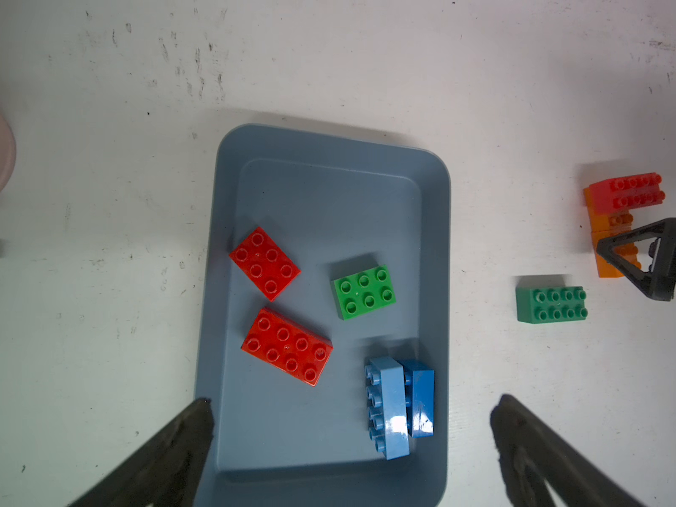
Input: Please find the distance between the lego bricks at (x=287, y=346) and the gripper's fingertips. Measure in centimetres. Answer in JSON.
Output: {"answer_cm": 13.5}
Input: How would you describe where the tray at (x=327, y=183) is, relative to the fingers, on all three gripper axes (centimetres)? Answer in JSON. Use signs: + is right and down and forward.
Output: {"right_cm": -2.6, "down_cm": -2.1, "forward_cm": 19.4}
